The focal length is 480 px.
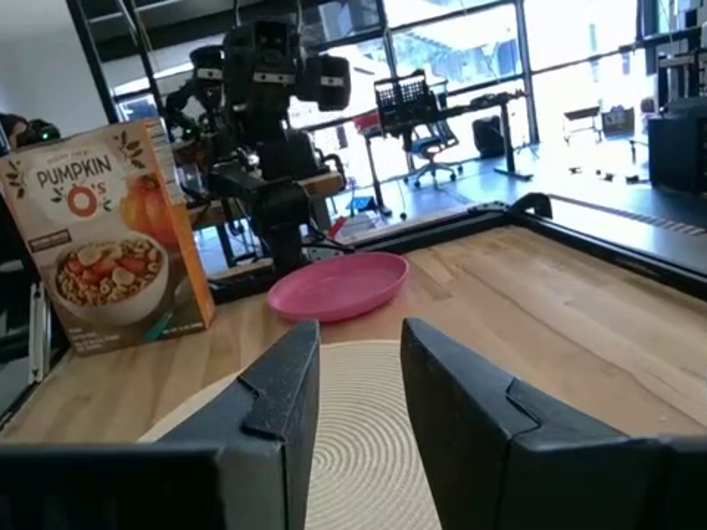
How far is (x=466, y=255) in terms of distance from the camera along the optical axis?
0.709 metres

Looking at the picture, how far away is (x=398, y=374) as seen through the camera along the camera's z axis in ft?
1.476

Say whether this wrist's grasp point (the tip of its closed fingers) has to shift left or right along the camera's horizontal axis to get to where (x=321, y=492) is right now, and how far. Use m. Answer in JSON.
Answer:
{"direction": "left", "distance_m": 0.026}

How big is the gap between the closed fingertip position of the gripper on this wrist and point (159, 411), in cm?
43.9

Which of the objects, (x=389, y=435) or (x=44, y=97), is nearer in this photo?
(x=389, y=435)

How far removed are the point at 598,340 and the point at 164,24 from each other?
11.583 ft

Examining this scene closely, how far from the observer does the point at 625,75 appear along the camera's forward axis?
4105mm

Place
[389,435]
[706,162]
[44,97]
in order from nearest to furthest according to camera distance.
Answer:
1. [389,435]
2. [44,97]
3. [706,162]

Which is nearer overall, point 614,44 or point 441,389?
point 441,389

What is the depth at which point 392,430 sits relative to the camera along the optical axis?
37.9 cm

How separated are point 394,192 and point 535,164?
56.65 inches

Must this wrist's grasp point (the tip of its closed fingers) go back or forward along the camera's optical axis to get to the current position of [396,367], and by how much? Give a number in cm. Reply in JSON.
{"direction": "forward", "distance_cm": 35.2}

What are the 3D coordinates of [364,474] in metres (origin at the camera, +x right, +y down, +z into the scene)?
(0.008, 0.150, 0.341)

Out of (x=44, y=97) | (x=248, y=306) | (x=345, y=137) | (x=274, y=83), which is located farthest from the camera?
(x=345, y=137)

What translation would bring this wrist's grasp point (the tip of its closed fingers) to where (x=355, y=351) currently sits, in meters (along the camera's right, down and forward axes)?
(-0.002, 0.073, 0.399)

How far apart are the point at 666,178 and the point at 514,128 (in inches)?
51.91

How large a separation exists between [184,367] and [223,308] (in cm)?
17.2

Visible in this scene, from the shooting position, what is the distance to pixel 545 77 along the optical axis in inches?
167.99

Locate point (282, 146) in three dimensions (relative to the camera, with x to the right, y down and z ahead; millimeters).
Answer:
(-104, -172, 688)

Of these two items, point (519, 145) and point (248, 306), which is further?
point (519, 145)

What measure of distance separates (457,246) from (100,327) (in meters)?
0.535

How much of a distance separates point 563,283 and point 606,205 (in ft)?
11.123

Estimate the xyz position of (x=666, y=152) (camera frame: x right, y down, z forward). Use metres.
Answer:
(2.237, -0.807, 3.530)

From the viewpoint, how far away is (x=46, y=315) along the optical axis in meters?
0.664

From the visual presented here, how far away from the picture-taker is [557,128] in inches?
172.41

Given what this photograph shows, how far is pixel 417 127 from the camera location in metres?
4.120

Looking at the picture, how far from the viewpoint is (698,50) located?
10.096ft
